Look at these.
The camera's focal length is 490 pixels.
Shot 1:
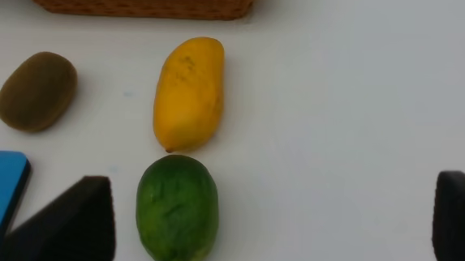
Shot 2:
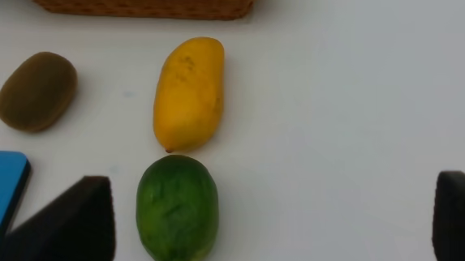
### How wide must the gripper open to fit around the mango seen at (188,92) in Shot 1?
I'd put it at 58 millimetres.

